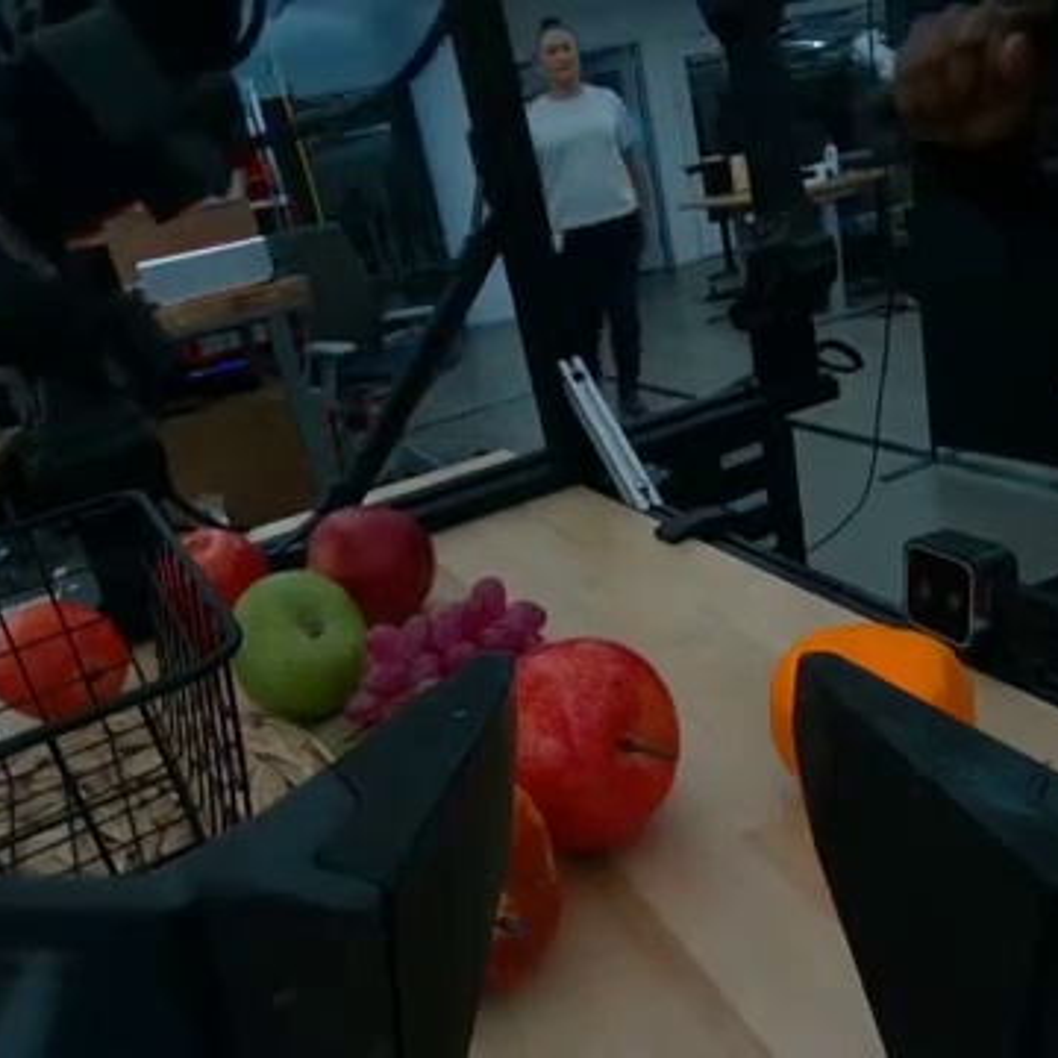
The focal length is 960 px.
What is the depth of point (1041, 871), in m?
0.062
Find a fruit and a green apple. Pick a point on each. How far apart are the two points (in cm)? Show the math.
Fruit: at (595, 709), depth ≈ 36.1 cm
Green apple: at (295, 612), depth ≈ 51.2 cm
Offset in the image plane ≈ 16.2 cm
Depth offset = 51.2 - 36.1 = 15.1 cm
Distance = √(offset in the image plane² + depth offset²) = √(16.2² + 15.1²) = 22.1 cm
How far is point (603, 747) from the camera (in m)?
0.356
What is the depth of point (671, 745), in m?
0.378
